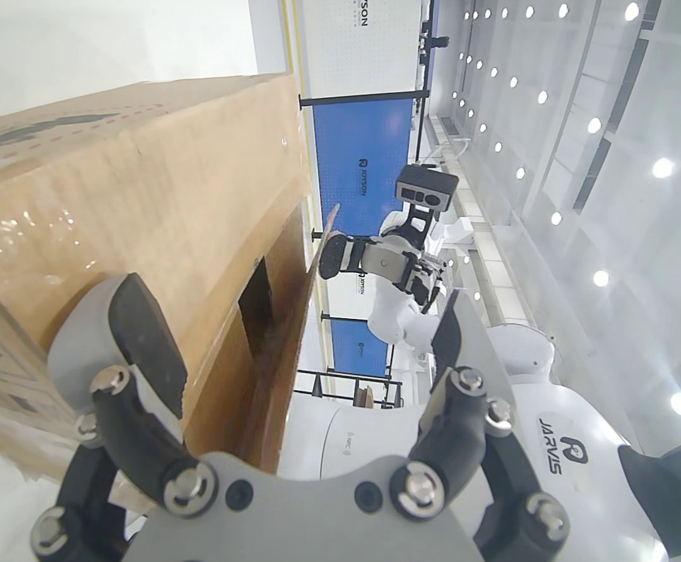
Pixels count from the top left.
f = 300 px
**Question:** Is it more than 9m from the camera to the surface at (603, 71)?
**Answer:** no

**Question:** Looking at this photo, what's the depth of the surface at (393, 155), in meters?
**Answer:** ~2.93m

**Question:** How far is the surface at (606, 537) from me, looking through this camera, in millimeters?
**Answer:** ~320mm

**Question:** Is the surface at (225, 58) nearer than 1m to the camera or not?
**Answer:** yes

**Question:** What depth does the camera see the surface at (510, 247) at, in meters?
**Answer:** ~5.93m

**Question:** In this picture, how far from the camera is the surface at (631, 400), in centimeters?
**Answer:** ~372cm

